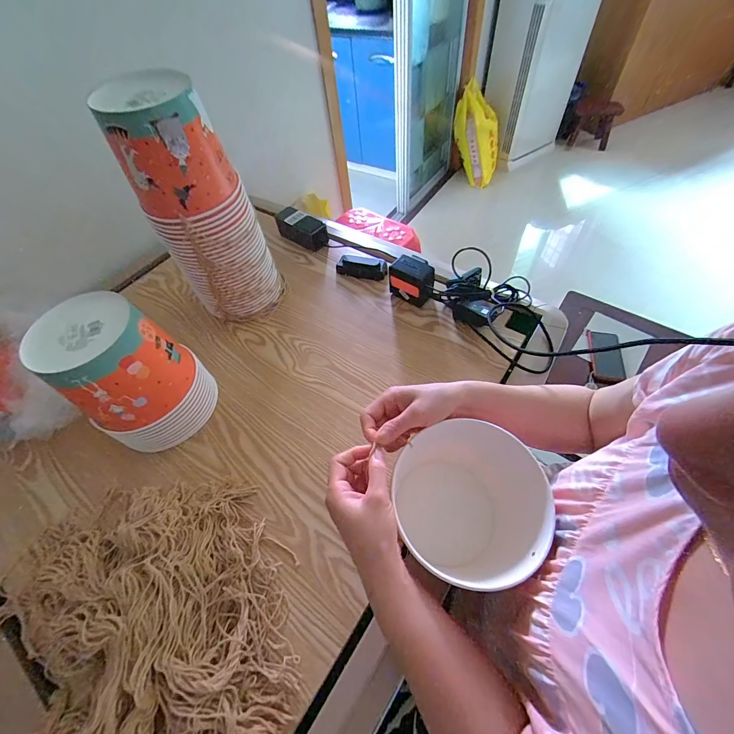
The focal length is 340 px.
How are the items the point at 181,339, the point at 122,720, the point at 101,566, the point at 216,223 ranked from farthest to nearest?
the point at 181,339
the point at 216,223
the point at 101,566
the point at 122,720

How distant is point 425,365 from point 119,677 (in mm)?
534

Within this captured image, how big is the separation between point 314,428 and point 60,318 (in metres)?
0.366

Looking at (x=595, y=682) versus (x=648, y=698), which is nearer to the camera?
(x=648, y=698)

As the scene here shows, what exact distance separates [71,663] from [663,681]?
53.0 cm

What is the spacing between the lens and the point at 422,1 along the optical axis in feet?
5.974

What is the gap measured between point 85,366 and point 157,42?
59.74 inches

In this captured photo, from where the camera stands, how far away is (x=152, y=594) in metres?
0.382

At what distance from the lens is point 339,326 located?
2.166ft

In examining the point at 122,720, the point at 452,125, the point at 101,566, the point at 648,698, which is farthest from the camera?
the point at 452,125

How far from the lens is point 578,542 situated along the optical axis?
0.992 ft

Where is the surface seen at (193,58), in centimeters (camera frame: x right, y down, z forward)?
(-64.3, -114.6, 126.0)

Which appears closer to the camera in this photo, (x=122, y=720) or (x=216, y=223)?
(x=122, y=720)

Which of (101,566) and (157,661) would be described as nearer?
(157,661)

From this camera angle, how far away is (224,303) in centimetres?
65.1

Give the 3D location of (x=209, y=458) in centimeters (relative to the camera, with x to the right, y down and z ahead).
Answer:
(-24.4, 14.1, 52.7)

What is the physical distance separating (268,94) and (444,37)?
1262 millimetres

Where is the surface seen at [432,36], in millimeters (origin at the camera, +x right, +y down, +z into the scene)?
(349, -1764, 1814)

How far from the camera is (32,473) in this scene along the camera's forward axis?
20.99 inches

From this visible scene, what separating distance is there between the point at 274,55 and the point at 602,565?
1614 millimetres

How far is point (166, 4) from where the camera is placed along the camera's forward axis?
1149 millimetres

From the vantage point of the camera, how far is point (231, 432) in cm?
55.0

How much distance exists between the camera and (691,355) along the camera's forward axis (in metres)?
0.287
